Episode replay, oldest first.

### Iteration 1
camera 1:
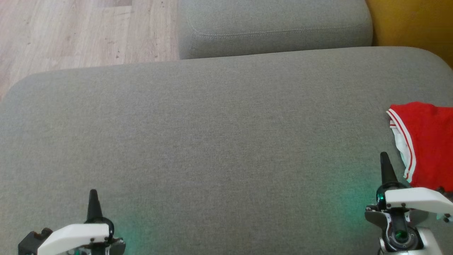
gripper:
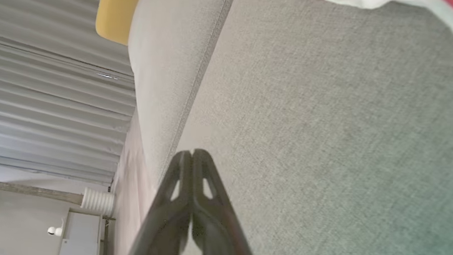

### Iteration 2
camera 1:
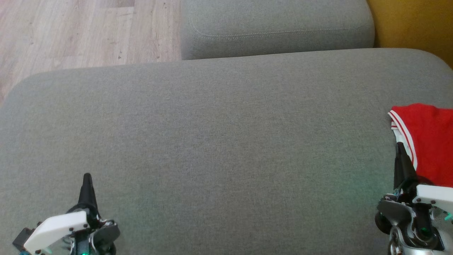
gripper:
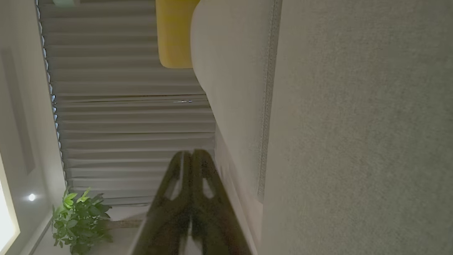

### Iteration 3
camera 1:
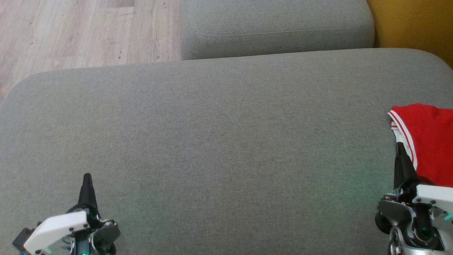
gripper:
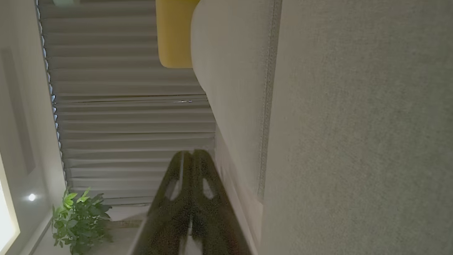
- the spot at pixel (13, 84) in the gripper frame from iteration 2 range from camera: 310.9 cm
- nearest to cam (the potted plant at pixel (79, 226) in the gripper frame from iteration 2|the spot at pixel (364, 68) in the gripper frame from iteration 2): the spot at pixel (364, 68) in the gripper frame from iteration 2
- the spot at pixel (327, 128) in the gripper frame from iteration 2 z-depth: 24.6 cm
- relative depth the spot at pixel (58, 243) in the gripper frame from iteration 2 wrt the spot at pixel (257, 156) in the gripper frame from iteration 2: 250.0 cm
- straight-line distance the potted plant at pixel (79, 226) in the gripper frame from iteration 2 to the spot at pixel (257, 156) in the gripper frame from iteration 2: 310.5 cm
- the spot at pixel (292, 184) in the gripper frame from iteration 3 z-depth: 31.8 cm
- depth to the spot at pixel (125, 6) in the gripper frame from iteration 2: 328.6 cm
